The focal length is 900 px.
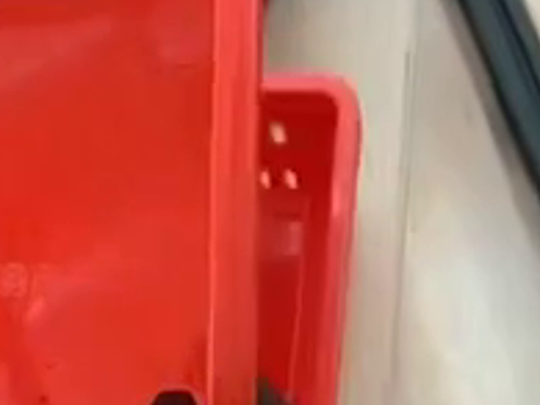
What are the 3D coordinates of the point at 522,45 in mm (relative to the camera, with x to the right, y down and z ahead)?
(104, -66, 419)

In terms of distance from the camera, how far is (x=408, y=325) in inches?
15.48

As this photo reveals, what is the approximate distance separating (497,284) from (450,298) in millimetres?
19

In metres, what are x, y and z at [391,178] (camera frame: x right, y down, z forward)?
(0.033, -0.006, 0.269)

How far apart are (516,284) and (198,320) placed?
0.250 m

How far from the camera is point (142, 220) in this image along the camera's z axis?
175 millimetres

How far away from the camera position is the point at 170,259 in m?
0.173

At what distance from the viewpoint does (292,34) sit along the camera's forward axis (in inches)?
10.88

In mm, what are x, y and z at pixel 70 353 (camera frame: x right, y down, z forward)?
(-40, 30, 174)

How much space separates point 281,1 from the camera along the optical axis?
0.915 ft

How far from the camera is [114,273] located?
17.5 cm

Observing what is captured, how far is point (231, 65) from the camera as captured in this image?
96 mm

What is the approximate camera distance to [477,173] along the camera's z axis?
40.9 centimetres

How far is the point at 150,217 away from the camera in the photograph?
6.88 inches
